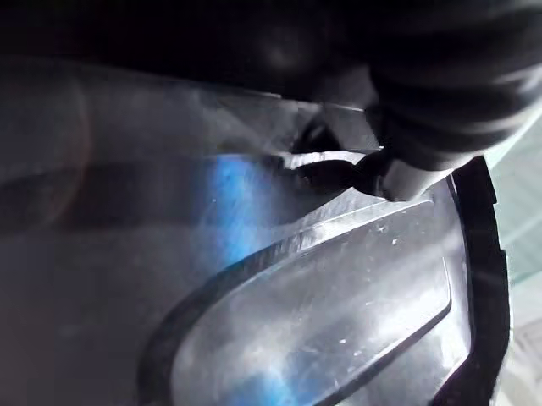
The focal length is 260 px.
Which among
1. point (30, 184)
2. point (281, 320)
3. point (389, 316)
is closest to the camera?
point (30, 184)

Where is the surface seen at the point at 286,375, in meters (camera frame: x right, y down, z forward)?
(0.004, 0.063, 0.107)

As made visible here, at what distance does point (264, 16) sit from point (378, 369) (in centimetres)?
14.7

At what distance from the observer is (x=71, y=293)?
66 millimetres

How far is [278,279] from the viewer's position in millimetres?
98

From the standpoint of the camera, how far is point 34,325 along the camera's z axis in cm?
6.2

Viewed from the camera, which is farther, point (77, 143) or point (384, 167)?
point (384, 167)

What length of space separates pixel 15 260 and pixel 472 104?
0.107m

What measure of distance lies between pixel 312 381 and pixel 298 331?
1.01 inches

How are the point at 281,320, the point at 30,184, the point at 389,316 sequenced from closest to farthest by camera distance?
the point at 30,184
the point at 281,320
the point at 389,316

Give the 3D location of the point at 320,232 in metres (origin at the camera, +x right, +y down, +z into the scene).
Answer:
(0.018, 0.006, 0.110)

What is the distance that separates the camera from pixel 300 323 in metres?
0.103

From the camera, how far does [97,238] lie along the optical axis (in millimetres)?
69

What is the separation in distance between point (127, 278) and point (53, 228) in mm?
21

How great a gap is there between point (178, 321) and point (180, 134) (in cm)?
5.6

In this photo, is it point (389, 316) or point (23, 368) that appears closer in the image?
point (23, 368)

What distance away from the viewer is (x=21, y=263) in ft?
0.200

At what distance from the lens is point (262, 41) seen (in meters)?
0.071

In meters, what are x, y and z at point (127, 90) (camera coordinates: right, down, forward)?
(-0.039, -0.034, 0.069)

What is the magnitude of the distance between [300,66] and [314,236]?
6.1 centimetres

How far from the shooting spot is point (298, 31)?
0.071 meters

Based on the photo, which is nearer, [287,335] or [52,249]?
[52,249]

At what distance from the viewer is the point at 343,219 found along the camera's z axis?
11.7 centimetres
